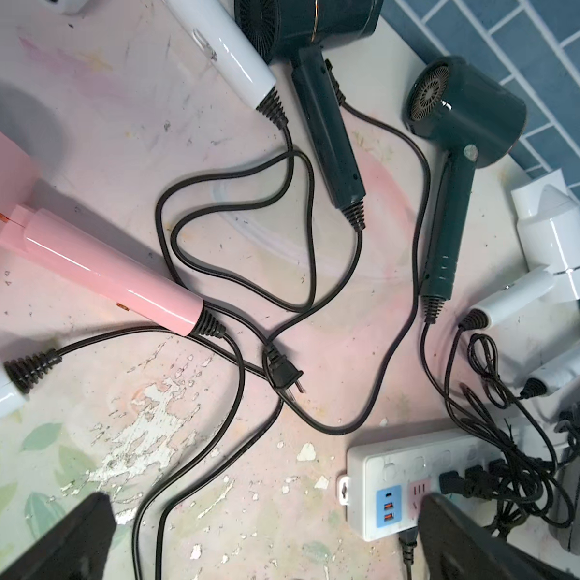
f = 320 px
> Is the list [the loose black plug at (283, 372), the white power strip at (382, 481)] already sorted by image x from largest to smallest, with x growing rightward? Return JSON.
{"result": "no"}
> Which direction in the camera image, right or left, would you advise sending the gripper so it ends up farther from the white power strip at (382, 481)? Return JSON.
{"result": "left"}
